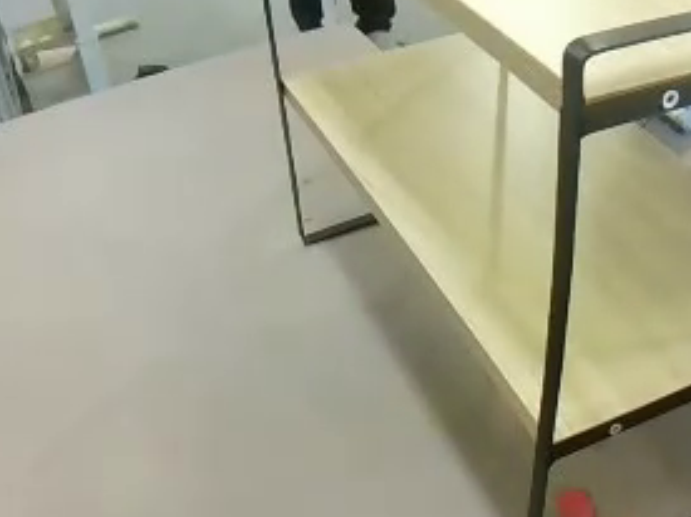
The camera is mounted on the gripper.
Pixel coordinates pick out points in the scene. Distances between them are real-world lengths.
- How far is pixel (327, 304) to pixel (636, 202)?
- Approx. 28.3 cm
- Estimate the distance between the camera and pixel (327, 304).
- Approx. 73.7 cm
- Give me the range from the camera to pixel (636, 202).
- Approx. 54.7 cm
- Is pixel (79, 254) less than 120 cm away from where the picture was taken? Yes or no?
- Yes
